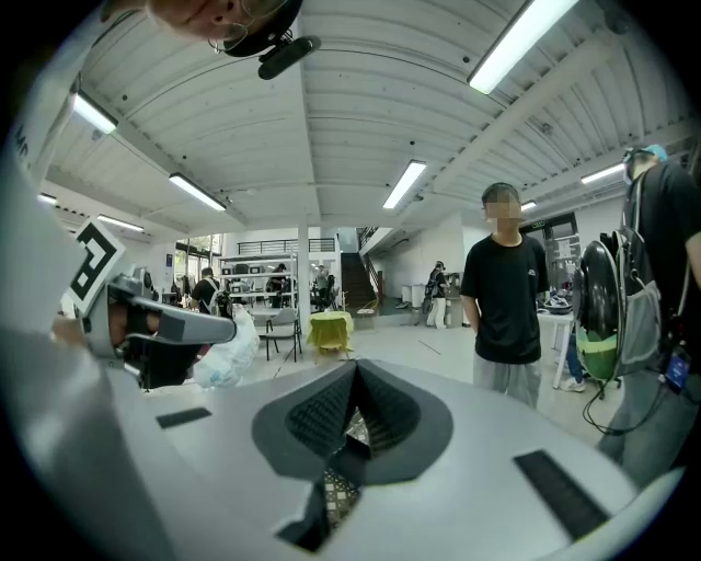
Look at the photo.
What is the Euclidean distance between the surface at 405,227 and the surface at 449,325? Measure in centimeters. That's roughly 280.0cm.
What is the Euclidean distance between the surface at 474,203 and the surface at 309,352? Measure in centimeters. That's roughly 457.7cm.
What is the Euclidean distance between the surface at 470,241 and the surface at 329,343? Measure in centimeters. That's roughly 384.4cm.
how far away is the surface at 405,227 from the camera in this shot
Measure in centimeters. It's roughly 436.4cm from the lens.
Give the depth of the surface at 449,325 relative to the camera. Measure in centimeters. Approximately 352.4cm.
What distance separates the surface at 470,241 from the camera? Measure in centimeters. The surface at 470,241 sits about 347.9cm away.
